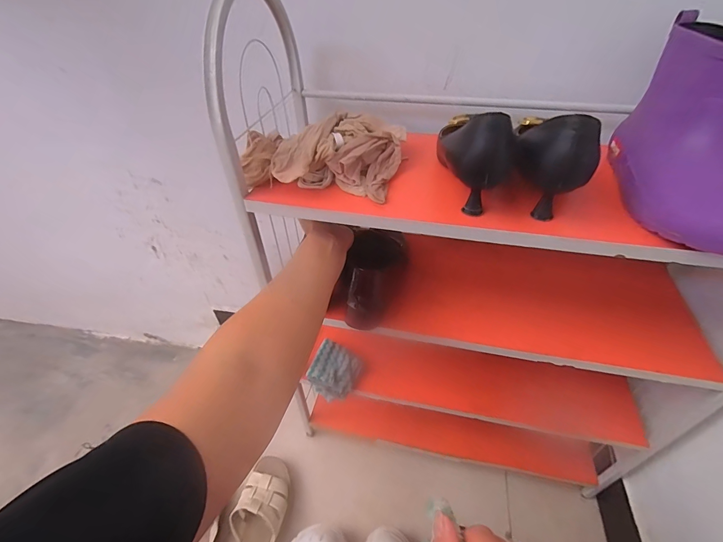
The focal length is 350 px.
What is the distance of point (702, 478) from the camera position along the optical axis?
0.514m

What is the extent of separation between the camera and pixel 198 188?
73.7 centimetres

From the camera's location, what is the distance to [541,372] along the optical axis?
644 millimetres

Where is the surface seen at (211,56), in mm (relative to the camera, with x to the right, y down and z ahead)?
(-140, -200, 327)

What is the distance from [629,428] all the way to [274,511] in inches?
26.03

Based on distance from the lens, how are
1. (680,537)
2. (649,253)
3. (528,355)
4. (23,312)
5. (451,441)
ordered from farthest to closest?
(23,312), (451,441), (680,537), (528,355), (649,253)

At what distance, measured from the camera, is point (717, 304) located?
0.509 metres

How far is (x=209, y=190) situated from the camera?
74.0 centimetres

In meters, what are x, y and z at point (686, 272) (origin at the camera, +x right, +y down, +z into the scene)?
(0.531, 0.003, 0.574)

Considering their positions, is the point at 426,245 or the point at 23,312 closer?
the point at 426,245

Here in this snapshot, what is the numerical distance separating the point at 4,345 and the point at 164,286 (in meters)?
0.758

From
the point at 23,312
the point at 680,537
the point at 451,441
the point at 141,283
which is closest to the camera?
the point at 680,537

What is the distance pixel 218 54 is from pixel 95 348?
1301mm

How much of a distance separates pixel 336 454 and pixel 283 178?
2.203ft

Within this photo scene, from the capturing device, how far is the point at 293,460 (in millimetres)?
822

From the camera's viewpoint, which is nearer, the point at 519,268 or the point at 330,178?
the point at 330,178

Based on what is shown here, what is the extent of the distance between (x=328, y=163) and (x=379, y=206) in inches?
3.20

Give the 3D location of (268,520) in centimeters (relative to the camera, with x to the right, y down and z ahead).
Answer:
(-17.9, 47.9, 67.4)

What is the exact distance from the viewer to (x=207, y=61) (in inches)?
12.91

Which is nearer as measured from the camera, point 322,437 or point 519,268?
point 519,268

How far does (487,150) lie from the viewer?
317mm

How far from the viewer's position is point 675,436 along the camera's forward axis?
21.21 inches

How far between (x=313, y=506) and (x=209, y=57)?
83.4 centimetres
